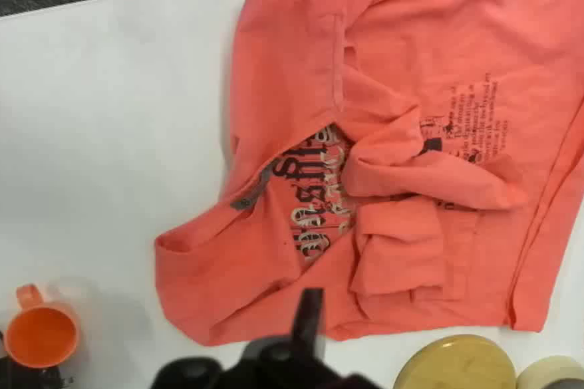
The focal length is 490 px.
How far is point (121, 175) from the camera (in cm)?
45.9
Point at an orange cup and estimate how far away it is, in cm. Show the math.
Pixel: (42, 333)
Edges: (33, 367), (51, 301)
Size in pixels = sqrt((51 - 33)^2 + (367 - 301)^2) = 68 px
Actual size ≈ 6.4 cm
Depth = focal length * actual size / size in pixels = 490 * 6.4 / 68 = 46.1 cm
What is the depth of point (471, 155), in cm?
51.9
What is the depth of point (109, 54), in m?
0.42
